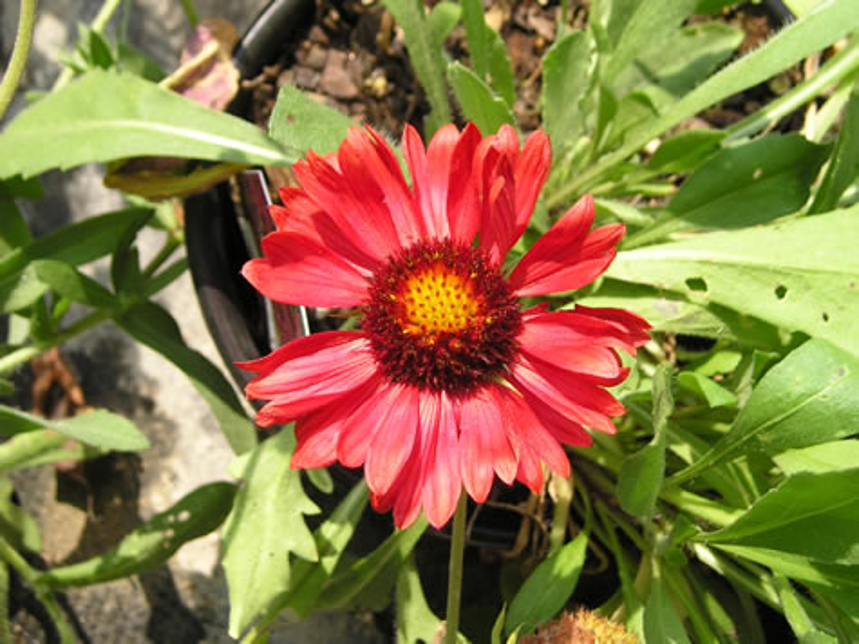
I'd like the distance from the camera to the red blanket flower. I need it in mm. 240 millimeters
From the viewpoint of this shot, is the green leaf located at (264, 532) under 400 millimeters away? yes
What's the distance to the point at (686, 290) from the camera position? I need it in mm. 265 millimeters
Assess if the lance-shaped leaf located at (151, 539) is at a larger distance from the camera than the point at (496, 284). yes
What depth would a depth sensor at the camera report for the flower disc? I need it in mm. 240 millimeters
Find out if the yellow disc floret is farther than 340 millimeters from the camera no
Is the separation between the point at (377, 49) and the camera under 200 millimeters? no
